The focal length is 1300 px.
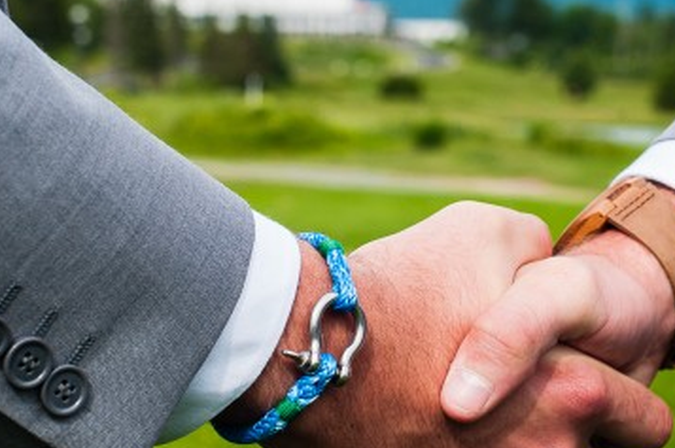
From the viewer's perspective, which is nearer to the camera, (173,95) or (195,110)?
(195,110)

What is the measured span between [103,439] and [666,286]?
1.14m

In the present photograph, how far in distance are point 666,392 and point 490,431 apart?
9.08 metres

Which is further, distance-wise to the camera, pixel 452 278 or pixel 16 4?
pixel 16 4

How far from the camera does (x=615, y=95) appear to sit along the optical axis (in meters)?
65.1

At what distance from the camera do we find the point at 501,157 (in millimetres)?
37449

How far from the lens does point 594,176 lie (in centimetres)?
3332

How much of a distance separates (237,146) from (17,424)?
131 ft

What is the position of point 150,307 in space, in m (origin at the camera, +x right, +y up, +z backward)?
(-0.22, -0.10, -1.58)

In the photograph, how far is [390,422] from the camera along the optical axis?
2.04 m

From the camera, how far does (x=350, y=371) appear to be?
6.37ft

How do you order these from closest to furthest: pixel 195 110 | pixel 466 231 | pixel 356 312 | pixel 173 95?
pixel 356 312 < pixel 466 231 < pixel 195 110 < pixel 173 95

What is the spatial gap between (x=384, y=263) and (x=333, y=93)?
205ft

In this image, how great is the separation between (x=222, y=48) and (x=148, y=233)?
63838mm

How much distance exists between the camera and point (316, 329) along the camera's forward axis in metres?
1.84

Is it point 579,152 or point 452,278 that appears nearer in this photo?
point 452,278

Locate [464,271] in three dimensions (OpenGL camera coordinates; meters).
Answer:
(0.22, -0.08, -2.22)

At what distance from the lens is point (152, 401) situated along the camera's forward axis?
62.7 inches

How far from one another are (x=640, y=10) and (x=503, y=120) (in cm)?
2712

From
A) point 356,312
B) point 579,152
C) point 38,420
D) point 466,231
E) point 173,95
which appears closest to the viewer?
point 38,420

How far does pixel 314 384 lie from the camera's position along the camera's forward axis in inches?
73.6

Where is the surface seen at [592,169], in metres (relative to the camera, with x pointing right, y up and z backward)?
(6.92, 1.49, -34.93)

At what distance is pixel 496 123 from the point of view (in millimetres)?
51759
